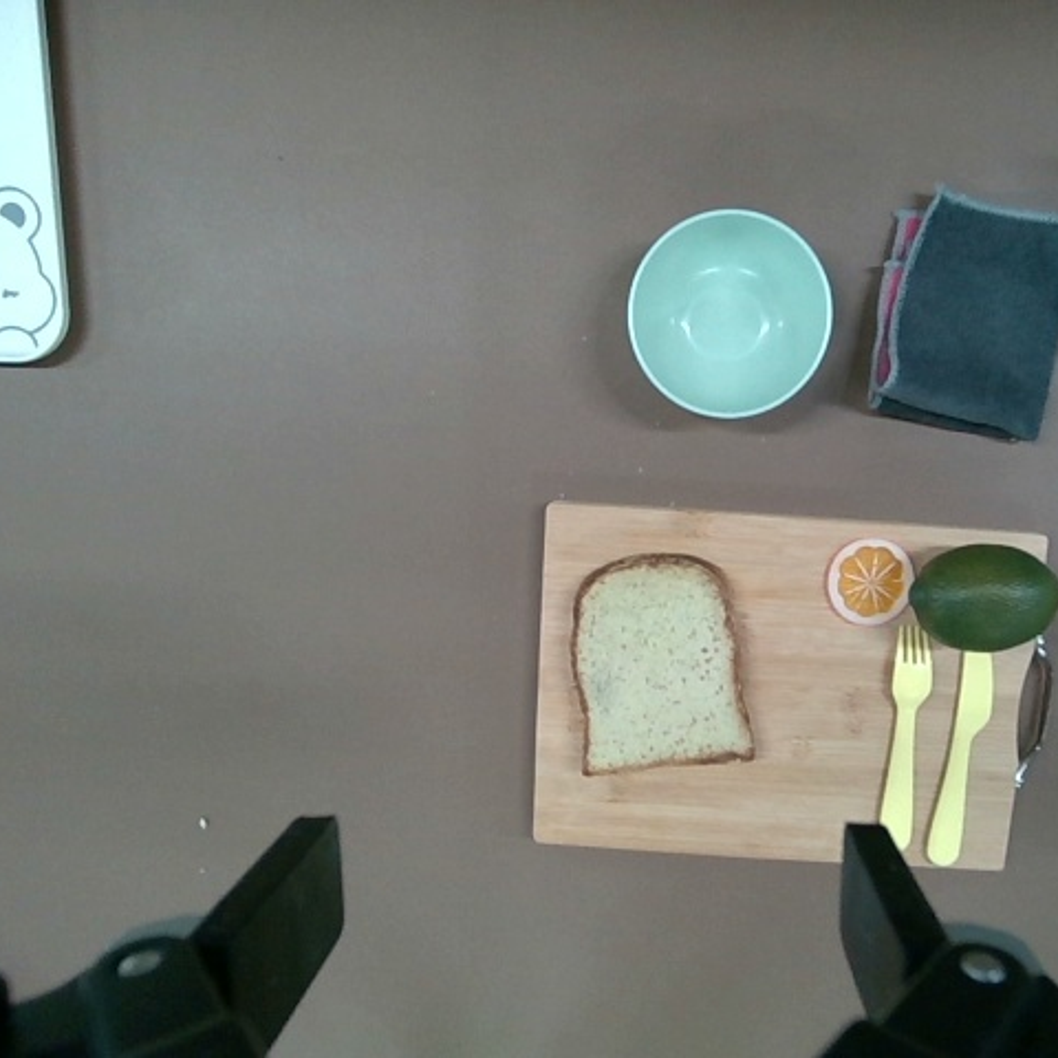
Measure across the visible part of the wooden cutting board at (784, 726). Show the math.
True size ≈ 23.9 cm
Edges: (777, 859), (796, 520)
Size in pixels = sqrt((796 - 777)^2 + (859 - 520)^2) = 340 px
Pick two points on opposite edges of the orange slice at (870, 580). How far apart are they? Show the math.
True size ≈ 5.7 cm
Edges: (870, 538), (870, 624)
Size in pixels = 624 - 538 = 86 px
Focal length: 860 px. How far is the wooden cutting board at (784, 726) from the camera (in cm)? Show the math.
Distance from the camera = focal length * true size / size in pixels = 860 * 23.9 / 340 = 60.5 cm
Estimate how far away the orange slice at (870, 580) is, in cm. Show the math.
Distance from the camera = focal length * true size / size in pixels = 860 * 5.7 / 86 = 57.0 cm
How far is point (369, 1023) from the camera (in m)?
0.626
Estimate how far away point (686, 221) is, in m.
0.504
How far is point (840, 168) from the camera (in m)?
0.542
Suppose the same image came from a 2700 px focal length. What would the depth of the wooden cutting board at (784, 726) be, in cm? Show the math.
Distance from the camera = focal length * true size / size in pixels = 2700 * 23.9 / 340 = 189.8 cm
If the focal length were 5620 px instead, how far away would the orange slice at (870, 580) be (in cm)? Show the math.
Distance from the camera = focal length * true size / size in pixels = 5620 * 5.7 / 86 = 372.5 cm
